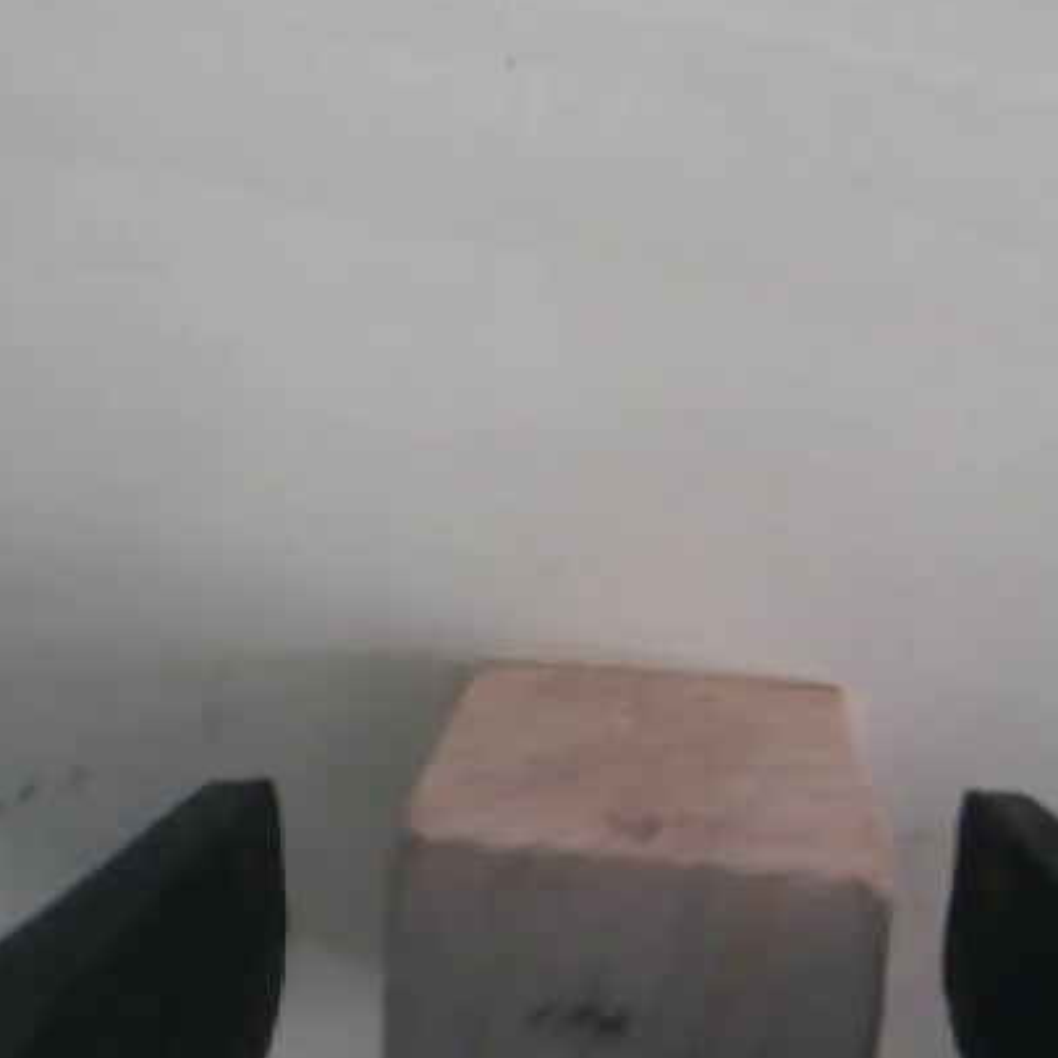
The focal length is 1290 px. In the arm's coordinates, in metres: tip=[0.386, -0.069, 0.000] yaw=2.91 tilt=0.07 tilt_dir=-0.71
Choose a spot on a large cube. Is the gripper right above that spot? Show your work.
Large cube: at (640, 923)
Where the gripper would land: (633, 882)
Error right in the image ≈ 0.002 m
Error up in the image ≈ 0.009 m, ignoring height (the point only appears below the landing spot because of the viewpoint)
Image right, in the arm's axes = (cos(yaw), sin(yaw)) = (cos(2.91), sin(2.91)) = (-0.973, 0.230)
Image up, in the arm's axes = (-sin(yaw), cos(yaw)) = (-0.230, -0.973)
Move = error right * image right + error up * image up = 0.002 * (-0.973, 0.230) + 0.009 * (-0.230, -0.973) = (-0.004, -0.008) m
New position = tip + move = (0.386, -0.069) + (-0.004, -0.008) = (0.382, -0.077) m
Distance to move = sqrt((-0.004)^2 + (-0.008)^2) = 0.009 m
Lined up (within 0.02 m)? 0.009 < 0.02, so yes
